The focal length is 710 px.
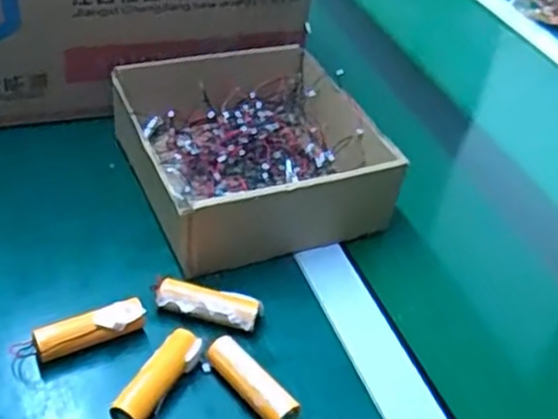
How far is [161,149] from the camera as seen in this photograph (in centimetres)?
63.7

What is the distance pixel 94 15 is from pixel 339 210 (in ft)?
0.875

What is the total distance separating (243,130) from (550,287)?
650 mm

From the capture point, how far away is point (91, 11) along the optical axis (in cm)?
60.2

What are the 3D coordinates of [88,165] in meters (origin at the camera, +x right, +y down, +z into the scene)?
(-0.168, -0.039, 0.627)

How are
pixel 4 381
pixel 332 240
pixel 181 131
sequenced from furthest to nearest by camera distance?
pixel 181 131 → pixel 332 240 → pixel 4 381

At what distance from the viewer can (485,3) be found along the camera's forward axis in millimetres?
1072

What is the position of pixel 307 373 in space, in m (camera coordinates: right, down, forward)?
(0.019, 0.111, 0.482)

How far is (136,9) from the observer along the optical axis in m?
0.616

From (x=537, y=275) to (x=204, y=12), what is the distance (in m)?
0.709

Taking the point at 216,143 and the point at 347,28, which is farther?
the point at 347,28

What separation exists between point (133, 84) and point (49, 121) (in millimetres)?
99

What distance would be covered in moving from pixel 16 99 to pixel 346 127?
0.971 feet

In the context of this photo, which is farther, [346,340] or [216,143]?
[216,143]

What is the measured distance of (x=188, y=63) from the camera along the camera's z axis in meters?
0.641

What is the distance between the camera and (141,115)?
63.7 cm

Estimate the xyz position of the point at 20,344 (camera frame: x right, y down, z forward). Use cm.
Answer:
(-17.1, 8.9, 47.0)

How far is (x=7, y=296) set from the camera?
1.700ft

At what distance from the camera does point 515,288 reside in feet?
3.789

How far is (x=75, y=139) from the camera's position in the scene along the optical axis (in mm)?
655

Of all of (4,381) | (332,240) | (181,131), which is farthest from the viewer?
(181,131)

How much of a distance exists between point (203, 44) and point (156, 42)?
0.042 metres

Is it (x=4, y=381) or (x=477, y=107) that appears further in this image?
(x=477, y=107)
